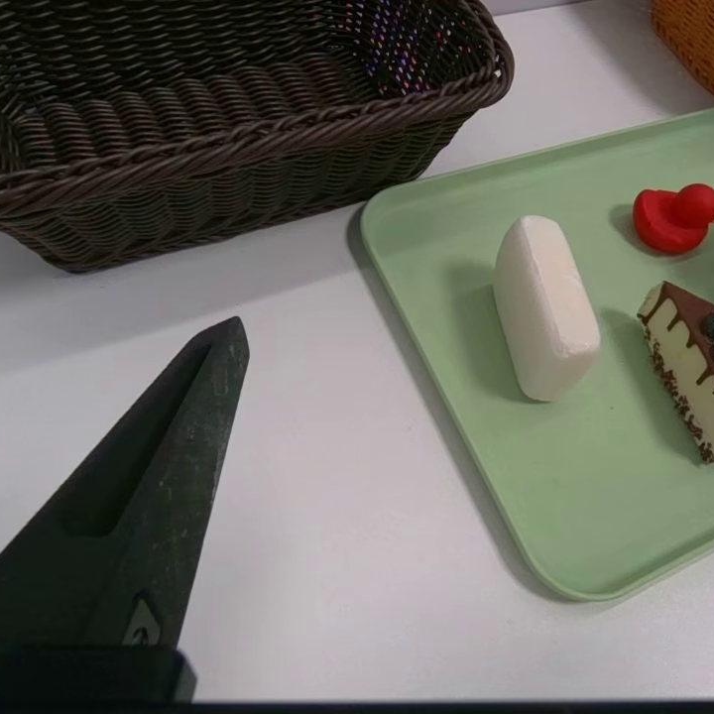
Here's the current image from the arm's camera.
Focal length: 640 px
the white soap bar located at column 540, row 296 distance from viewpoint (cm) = 31.4
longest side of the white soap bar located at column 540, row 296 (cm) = 9.3
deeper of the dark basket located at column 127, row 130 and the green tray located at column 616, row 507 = dark basket
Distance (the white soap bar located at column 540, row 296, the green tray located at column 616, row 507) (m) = 0.114
